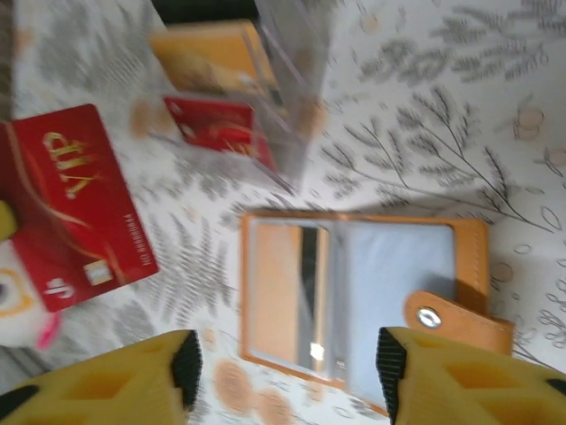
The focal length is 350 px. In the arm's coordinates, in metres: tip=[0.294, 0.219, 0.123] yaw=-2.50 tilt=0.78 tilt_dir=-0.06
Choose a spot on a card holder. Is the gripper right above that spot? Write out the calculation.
Card holder: pixel (371, 266)
Where the gripper would land: (405, 288)
Gap right in the image ≈ -0.019 m
Gap up in the image ≈ 0.009 m
Image right, in the arm's axes = (cos(yaw), sin(yaw)) = (cos(-2.50), sin(-2.50)) = (-0.801, -0.598)
Image up, in the arm's axes = (-sin(yaw), cos(yaw)) = (0.598, -0.801)
Move = gap right · image right + gap up · image up = -0.019 · (-0.801, -0.598) + 0.009 · (0.598, -0.801) = (0.021, 0.004) m
Goal = tip + move = (0.294, 0.219) + (0.021, 0.004) = (0.315, 0.223) m
Length of the move = √(0.021² + 0.004²) = 0.021 m
Lined up (within 0.02 m)? 0.021 ≥ 0.02, so no
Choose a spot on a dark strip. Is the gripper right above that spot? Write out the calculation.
Dark strip: pixel (308, 257)
Where the gripper would land: (405, 288)
Gap right in the image ≈ -0.059 m
Gap up in the image ≈ 0.013 m
Image right, in the arm's axes = (cos(yaw), sin(yaw)) = (cos(-2.50), sin(-2.50)) = (-0.801, -0.598)
Image up, in the arm's axes = (-sin(yaw), cos(yaw)) = (0.598, -0.801)
Move = gap right · image right + gap up · image up = -0.059 · (-0.801, -0.598) + 0.013 · (0.598, -0.801) = (0.055, 0.025) m
Goal = tip + move = (0.294, 0.219) + (0.055, 0.025) = (0.349, 0.244) m
Length of the move = √(0.055² + 0.025²) = 0.060 m
Lined up (within 0.02 m)? 0.060 ≥ 0.02, so no
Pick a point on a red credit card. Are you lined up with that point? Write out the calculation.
Red credit card: pixel (76, 203)
Where the gripper would land: (405, 288)
Gap right in the image ≈ -0.109 m
Gap up in the image ≈ 0.044 m
Image right, in the arm's axes = (cos(yaw), sin(yaw)) = (cos(-2.50), sin(-2.50)) = (-0.801, -0.598)
Image up, in the arm's axes = (-sin(yaw), cos(yaw)) = (0.598, -0.801)
Move = gap right · image right + gap up · image up = -0.109 · (-0.801, -0.598) + 0.044 · (0.598, -0.801) = (0.114, 0.030) m
Goal = tip + move = (0.294, 0.219) + (0.114, 0.030) = (0.408, 0.249) m
Length of the move = √(0.114² + 0.030²) = 0.118 m
Lined up (within 0.02 m)? 0.118 ≥ 0.02, so no
